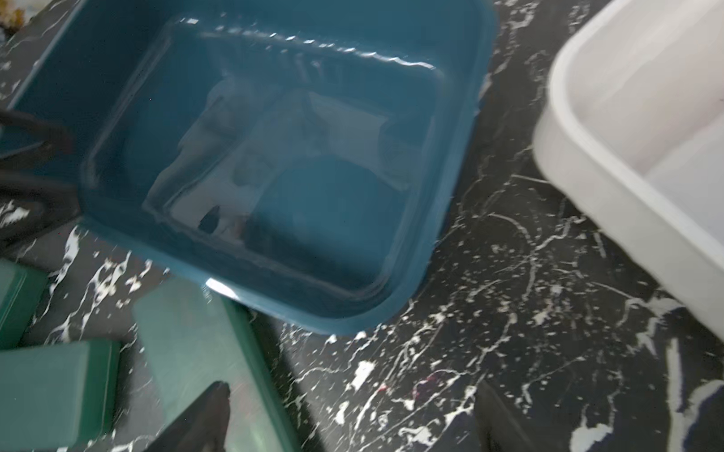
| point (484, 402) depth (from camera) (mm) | 91 |
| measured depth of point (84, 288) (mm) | 263 |
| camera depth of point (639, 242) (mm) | 185 |
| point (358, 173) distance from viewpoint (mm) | 257 |
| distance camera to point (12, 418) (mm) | 214 |
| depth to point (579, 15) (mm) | 278 |
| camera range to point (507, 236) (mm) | 230 |
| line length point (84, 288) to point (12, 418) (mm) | 95 |
